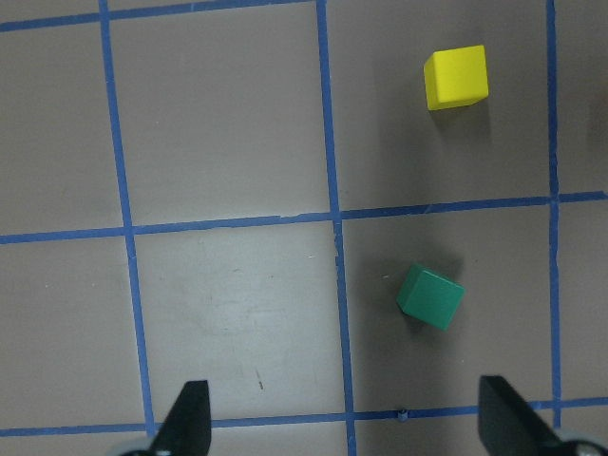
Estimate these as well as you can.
what depth is the spot at pixel (107, 135) at
[inches] Answer: 19.5 inches.
Range to the spot at pixel (5, 150), in inches? Answer: 19.7 inches.
From this vantage point, how far off is the spot at pixel (583, 412), in inches? Answer: 20.5 inches.
how far away is the spot at pixel (157, 142) from the camera in this shot
[inches] Answer: 19.4 inches.
Give me the range from the camera to the spot at pixel (208, 220). [inches] Answer: 19.9 inches.
what depth is the spot at pixel (276, 343) at
[inches] Answer: 20.5 inches.
Can you estimate how far the spot at pixel (276, 343) is from the spot at pixel (208, 220), in inches? Answer: 6.4 inches.
What is the Euclidean distance between the spot at pixel (5, 150) and the spot at pixel (107, 135), in inches? Answer: 4.8 inches.
